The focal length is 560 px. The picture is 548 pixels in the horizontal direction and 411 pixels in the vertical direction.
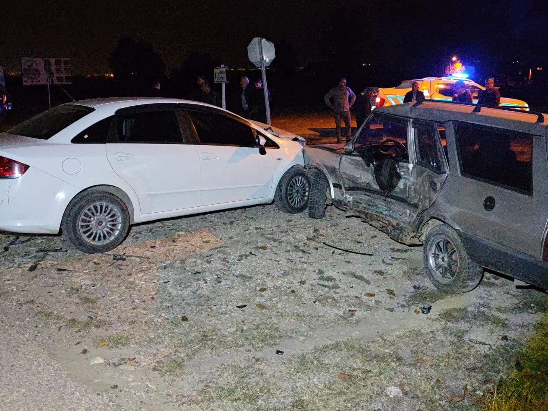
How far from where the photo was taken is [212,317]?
15.5ft

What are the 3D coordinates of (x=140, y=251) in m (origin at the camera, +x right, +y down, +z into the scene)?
(-1.49, 0.51, 6.31)

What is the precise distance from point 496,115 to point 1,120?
22640mm

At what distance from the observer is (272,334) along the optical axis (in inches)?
174

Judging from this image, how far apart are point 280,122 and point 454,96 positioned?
8311 mm

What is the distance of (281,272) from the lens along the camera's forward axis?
18.7 feet

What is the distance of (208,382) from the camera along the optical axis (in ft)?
12.3

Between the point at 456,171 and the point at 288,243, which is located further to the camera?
the point at 288,243

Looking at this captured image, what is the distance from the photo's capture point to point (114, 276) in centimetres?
556

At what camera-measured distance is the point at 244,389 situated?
12.0 feet

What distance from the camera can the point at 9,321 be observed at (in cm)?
459

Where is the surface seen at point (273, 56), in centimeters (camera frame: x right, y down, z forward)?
(-1, -326, 1219)

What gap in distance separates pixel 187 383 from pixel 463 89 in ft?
45.3

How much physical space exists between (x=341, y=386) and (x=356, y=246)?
9.77 feet

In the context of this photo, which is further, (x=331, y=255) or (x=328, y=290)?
(x=331, y=255)

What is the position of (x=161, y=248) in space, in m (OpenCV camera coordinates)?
(-1.28, 0.49, 6.38)

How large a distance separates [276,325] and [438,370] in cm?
133

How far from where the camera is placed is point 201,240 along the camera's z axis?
672 cm

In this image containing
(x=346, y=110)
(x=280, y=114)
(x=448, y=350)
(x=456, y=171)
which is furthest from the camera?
(x=280, y=114)

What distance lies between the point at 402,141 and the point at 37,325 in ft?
13.2

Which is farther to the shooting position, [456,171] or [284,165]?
[284,165]

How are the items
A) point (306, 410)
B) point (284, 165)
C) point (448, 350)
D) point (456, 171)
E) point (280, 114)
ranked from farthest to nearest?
point (280, 114) → point (284, 165) → point (456, 171) → point (448, 350) → point (306, 410)

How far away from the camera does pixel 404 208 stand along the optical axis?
5.68 meters
